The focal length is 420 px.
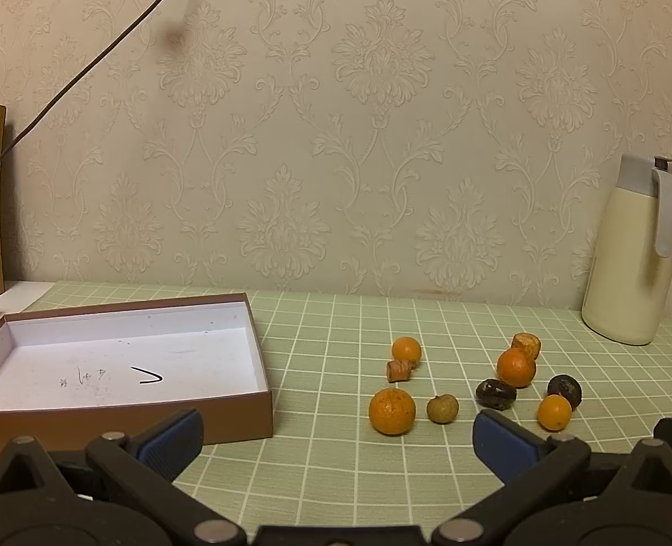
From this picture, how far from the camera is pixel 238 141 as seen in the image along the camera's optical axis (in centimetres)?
58.3

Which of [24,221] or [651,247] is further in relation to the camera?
[24,221]

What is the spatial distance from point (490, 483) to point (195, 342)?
1.160 ft

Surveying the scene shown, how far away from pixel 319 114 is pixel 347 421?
422 millimetres

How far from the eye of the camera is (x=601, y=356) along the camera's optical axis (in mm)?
462

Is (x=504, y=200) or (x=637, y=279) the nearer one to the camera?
(x=637, y=279)

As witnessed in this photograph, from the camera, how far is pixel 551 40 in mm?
501

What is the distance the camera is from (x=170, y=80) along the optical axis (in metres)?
0.55

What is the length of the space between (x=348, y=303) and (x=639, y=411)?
410 mm

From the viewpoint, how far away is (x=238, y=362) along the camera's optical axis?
42.7cm

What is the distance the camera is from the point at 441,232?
1.999 feet

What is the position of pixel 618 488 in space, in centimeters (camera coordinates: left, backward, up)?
(-5.6, -6.0, -4.1)

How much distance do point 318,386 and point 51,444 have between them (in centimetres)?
25.9

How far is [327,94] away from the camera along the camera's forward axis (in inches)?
21.90

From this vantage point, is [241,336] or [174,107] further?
[174,107]

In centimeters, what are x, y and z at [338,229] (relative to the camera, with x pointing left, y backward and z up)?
(-0.3, -61.7, 6.5)

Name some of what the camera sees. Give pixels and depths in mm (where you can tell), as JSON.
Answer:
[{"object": "cable", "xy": [71, 80]}, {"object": "greenish round fruit", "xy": [442, 409], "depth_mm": 338}, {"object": "cream thermos jug", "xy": [632, 253], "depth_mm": 465}]

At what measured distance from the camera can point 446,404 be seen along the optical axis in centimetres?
34.0
